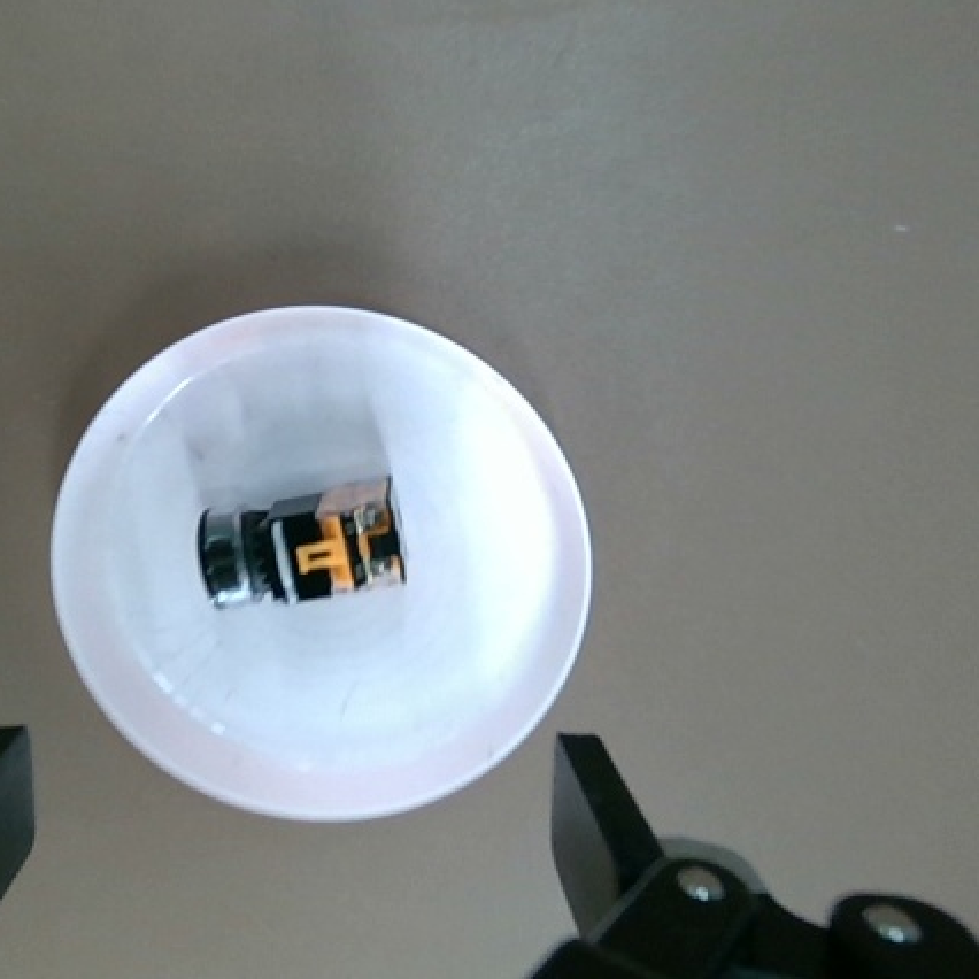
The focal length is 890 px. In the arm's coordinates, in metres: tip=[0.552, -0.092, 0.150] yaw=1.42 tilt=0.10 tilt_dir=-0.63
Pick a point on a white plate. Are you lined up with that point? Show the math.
White plate: pixel (361, 704)
Going straight down, the gripper lands at: (338, 541)
Gap right in the picture ≈ 0.006 m
Gap up in the picture ≈ -0.074 m
Picture right, in the arm's axes = (cos(yaw), sin(yaw)) = (cos(1.42), sin(1.42)) = (0.150, 0.989)
Picture up, in the arm's axes = (-sin(yaw), cos(yaw)) = (-0.989, 0.150)
Move = gap right × picture right + gap up × picture up = 0.006 × (0.150, 0.989) + (-0.074) × (-0.989, 0.150) = (0.074, -0.005) m
Goal = tip + move = (0.552, -0.092) + (0.074, -0.005) = (0.626, -0.097) m
Distance to move = √(0.074² + (-0.005)²) = 0.074 m
Lined up (within 0.02 m)? 0.074 ≥ 0.02, so no
